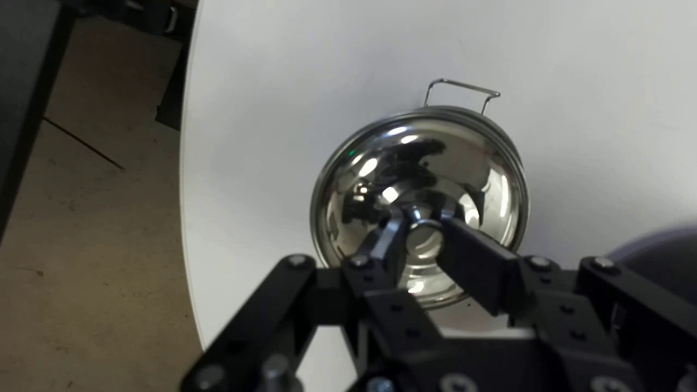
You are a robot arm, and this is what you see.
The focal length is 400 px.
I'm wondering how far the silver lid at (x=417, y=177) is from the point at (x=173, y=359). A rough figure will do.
Straight-line distance, the point at (x=173, y=359) to the silver lid at (x=417, y=177): 1274 millimetres.

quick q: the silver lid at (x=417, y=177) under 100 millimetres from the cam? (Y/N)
N

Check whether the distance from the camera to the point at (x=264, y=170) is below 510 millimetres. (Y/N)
Y

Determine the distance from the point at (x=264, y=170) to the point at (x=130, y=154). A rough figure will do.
The distance separating the point at (x=264, y=170) and the point at (x=130, y=154) is roughly 935 millimetres.

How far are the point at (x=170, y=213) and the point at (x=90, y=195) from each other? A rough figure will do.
The distance from the point at (x=170, y=213) to the point at (x=90, y=195) is 199 millimetres.

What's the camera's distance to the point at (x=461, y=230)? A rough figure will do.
The z-distance from the camera to the point at (x=461, y=230) is 150 millimetres.

